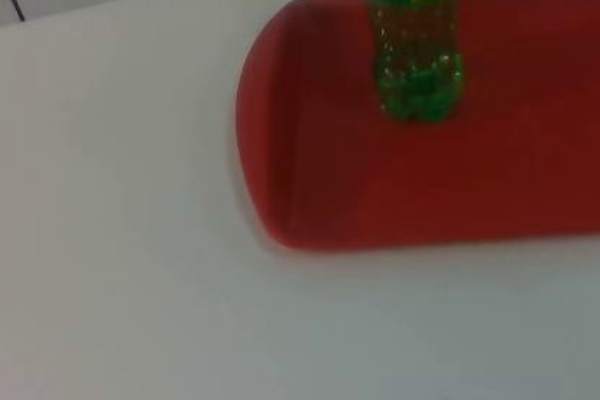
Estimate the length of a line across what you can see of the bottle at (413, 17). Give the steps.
Real span ~ 5.4 cm
Edge pixels: (369, 20), (456, 16)
Span in the image = sqrt((456 - 369)**2 + (20 - 16)**2) = 87 px
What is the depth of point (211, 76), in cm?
63.5
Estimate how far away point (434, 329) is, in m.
0.484
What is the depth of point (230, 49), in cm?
65.6
